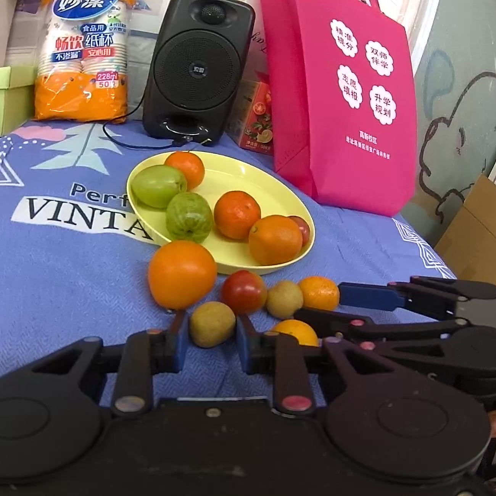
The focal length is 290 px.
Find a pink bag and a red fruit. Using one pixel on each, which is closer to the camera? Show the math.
Pink bag: at (343, 99), depth: about 33.7 cm
Red fruit: at (242, 291), depth: about 17.4 cm
Comparison: 17.4 < 33.7
Closer to the camera: red fruit
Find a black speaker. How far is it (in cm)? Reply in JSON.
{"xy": [198, 69], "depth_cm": 32.4}
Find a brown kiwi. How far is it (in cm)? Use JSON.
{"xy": [211, 323], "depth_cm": 14.4}
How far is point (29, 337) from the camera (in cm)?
12.3
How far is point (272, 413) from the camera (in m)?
0.057
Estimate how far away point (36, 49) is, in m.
0.319
